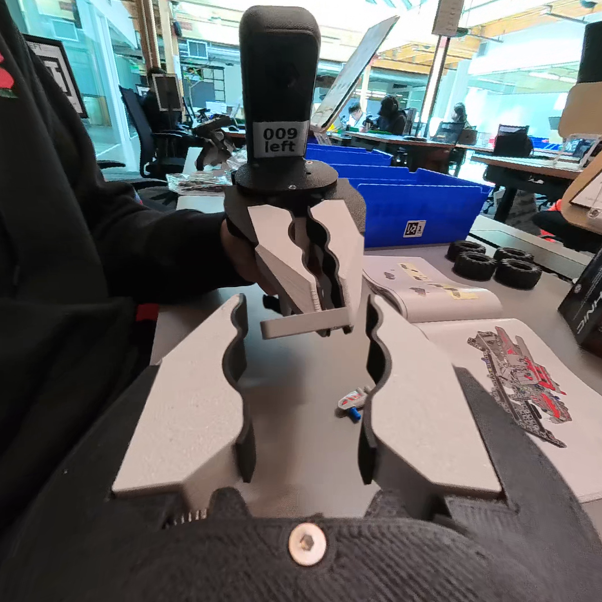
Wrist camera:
Q: Please compute the straight-line distance between pixel (25, 59) and pixel (51, 258). Use centimeters.
A: 17.6 centimeters
Q: Depth estimate for pixel (416, 201), please. Use centimeters.
A: 52.3 centimeters
Q: What's the distance to pixel (547, 128) from the camera position? Use centimeters.
A: 460.7 centimeters
Q: From the camera, how far is pixel (51, 258)? Use centimeters.
A: 25.8 centimeters
Q: What's the depth of pixel (314, 162) in this frame? Use centimeters.
A: 24.9 centimeters
Q: Determine whether pixel (43, 299) or pixel (213, 151) is closer to the camera.
A: Pixel (43, 299)
Q: how about pixel (25, 59), is it farther than 66 centimeters from the camera
Yes or no?
A: No
